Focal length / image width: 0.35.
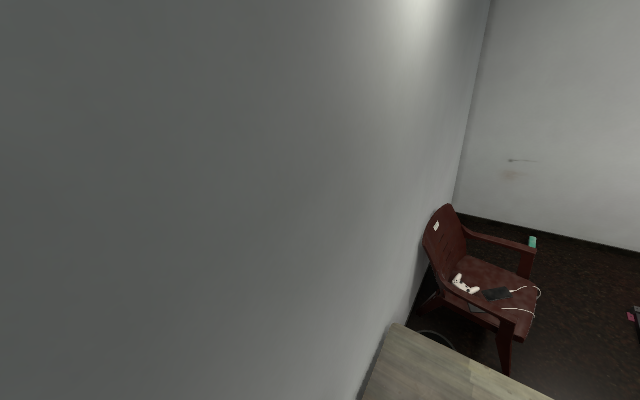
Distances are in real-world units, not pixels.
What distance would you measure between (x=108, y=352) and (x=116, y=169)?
0.547ft

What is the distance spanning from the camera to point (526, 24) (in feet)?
4.77

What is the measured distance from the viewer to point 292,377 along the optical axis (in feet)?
1.72

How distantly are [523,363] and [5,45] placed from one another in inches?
93.03

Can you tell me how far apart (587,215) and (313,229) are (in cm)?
258.4

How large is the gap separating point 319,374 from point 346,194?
19.72 inches

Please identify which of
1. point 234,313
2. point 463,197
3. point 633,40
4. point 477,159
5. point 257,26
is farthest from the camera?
point 463,197

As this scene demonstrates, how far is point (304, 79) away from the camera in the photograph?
0.34 m

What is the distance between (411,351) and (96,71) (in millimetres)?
1361

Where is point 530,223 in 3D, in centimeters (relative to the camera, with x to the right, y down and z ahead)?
(191.4, 21.4, 219.6)

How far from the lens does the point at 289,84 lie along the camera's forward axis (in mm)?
317

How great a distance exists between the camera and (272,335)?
0.42m

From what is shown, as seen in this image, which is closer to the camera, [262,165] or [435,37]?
[262,165]

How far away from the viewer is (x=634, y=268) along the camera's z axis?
73.22 inches

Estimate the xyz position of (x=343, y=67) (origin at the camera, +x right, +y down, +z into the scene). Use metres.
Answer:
(0.039, -0.223, 0.406)

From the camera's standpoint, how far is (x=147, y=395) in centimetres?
25.9

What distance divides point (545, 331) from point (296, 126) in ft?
7.56

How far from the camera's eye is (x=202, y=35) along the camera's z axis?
0.718ft

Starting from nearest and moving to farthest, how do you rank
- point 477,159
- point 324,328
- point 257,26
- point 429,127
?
point 257,26
point 324,328
point 429,127
point 477,159

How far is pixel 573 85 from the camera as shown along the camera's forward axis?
1.51 m

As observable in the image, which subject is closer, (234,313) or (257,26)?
(257,26)

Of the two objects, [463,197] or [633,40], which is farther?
[463,197]

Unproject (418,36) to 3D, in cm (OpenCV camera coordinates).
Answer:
(26.4, -43.9, 64.9)
